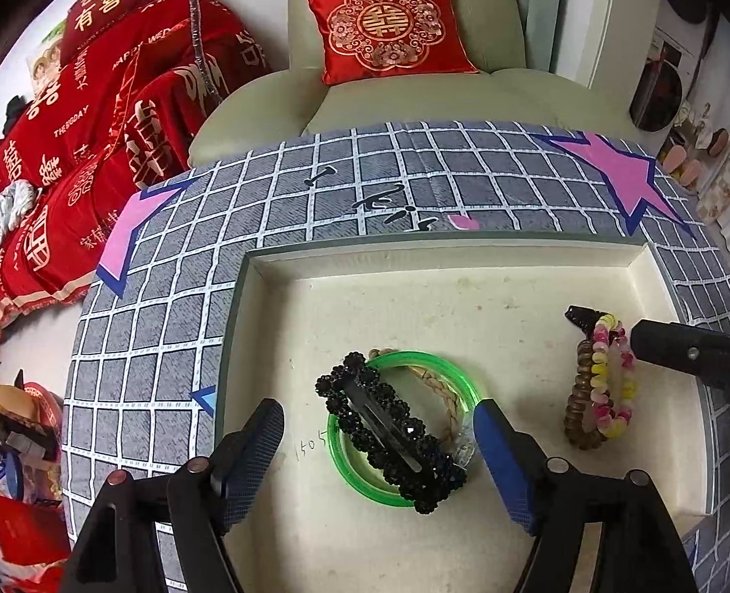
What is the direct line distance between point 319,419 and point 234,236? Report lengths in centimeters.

16.4 cm

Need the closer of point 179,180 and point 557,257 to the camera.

Point 557,257

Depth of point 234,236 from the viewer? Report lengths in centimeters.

23.5 cm

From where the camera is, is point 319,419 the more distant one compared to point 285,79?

No

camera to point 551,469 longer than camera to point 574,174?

No

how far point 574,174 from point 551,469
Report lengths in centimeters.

30.5 cm

